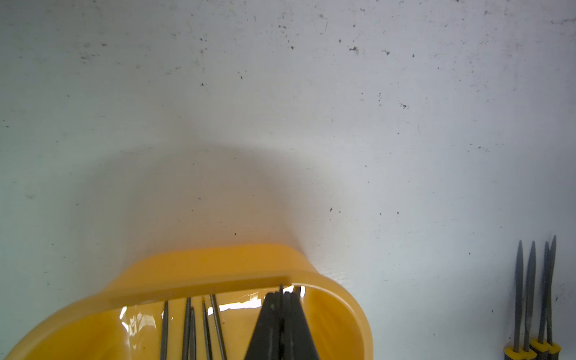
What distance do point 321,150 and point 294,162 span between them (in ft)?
0.074

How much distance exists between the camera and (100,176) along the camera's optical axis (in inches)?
5.31

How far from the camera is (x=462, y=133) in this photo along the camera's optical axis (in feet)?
0.628

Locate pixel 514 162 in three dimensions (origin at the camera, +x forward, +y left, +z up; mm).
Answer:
(209, -217, 16)

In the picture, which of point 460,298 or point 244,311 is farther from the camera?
point 460,298

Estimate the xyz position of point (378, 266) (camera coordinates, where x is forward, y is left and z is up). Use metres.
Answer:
(0.189, -0.079, -0.071)

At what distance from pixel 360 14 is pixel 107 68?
172 mm

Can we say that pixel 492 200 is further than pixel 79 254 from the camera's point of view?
Yes

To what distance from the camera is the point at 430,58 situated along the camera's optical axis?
0.175 m

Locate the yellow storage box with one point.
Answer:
[214, 267]

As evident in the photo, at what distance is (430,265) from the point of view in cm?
20.2

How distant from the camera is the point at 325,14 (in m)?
0.153

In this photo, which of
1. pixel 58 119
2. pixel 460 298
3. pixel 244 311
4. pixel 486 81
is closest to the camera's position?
pixel 58 119

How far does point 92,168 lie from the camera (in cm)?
13.3

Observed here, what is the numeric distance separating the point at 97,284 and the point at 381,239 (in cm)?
21.4

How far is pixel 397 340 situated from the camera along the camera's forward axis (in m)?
0.205

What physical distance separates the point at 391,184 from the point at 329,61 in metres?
0.105

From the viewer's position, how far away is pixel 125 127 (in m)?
0.135
